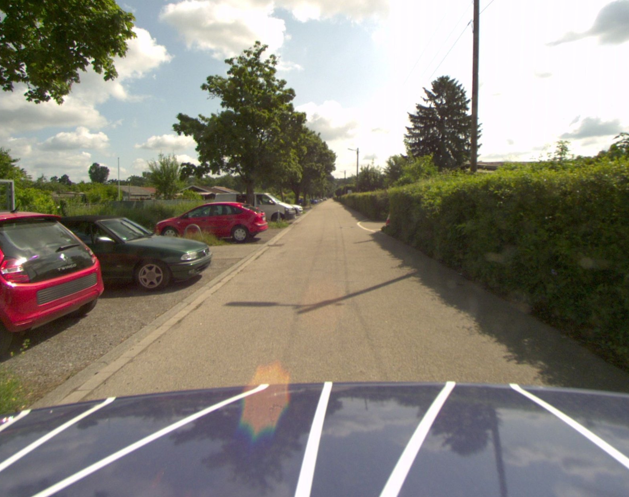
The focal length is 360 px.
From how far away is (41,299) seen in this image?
162 inches

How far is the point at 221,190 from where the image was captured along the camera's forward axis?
4328cm

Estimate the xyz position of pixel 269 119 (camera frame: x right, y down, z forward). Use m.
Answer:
(-2.10, -6.09, 16.54)

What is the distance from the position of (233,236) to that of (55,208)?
24.3 feet

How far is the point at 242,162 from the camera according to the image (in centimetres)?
1946

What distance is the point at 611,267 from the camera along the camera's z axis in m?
3.38

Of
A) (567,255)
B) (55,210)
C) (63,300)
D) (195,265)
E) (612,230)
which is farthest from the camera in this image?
(55,210)

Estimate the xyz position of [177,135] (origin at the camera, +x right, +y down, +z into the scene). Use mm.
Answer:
(-6934, -5731, 18092)

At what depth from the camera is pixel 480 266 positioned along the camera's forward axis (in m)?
6.14

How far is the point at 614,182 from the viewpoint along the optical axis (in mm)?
3380

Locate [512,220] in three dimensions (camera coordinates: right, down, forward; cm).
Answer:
(287, -41, 512)

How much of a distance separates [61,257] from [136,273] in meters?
2.47

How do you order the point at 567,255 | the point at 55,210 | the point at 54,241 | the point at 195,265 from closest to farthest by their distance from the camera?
the point at 567,255 → the point at 54,241 → the point at 195,265 → the point at 55,210

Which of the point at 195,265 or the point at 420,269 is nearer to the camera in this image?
the point at 195,265

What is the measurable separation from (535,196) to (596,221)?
40.3 inches

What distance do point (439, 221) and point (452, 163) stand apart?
39157mm

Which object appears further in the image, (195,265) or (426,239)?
(426,239)

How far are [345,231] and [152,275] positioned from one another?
1120 cm

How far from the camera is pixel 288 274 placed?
8244 millimetres

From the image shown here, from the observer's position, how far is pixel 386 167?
50.8 metres

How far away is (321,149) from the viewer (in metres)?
44.2

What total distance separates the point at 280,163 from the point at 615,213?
1759 cm

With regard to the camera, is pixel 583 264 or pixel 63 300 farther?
pixel 63 300
